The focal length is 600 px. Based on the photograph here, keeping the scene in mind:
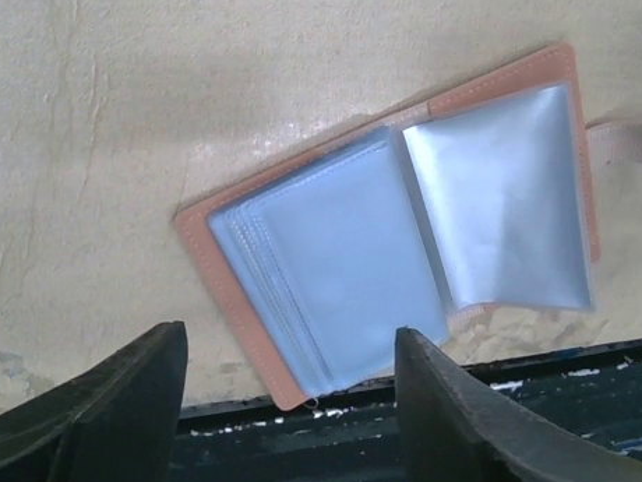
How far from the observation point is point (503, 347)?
0.293 meters

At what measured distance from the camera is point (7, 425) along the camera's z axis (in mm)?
83

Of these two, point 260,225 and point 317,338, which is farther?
point 317,338

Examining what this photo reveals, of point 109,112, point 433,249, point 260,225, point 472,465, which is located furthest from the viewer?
point 433,249

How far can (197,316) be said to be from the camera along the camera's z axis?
24.0 centimetres

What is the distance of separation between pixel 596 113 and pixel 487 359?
4.91 inches

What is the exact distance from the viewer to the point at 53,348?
0.755 ft

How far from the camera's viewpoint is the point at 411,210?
0.229 metres

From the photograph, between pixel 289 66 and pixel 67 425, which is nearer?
pixel 67 425

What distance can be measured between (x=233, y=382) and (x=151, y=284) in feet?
0.201

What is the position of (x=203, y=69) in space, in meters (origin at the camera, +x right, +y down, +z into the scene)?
(-0.039, -0.056, 0.196)

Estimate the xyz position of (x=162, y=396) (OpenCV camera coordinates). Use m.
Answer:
(-0.033, 0.032, 0.123)

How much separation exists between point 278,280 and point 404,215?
5.3 cm

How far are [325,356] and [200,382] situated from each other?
55 mm

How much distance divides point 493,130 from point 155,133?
0.388ft

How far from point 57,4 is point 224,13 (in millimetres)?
49

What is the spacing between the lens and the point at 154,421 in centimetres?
11.7

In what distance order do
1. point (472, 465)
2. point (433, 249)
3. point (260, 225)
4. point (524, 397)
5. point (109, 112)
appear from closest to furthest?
point (472, 465) < point (109, 112) < point (260, 225) < point (433, 249) < point (524, 397)

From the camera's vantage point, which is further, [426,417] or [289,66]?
[289,66]

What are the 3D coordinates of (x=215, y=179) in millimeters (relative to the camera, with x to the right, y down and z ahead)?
(-38, -22, 215)

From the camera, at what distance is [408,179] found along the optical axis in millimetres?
226

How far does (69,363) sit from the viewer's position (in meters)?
0.235

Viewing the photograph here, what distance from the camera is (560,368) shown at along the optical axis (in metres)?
0.309
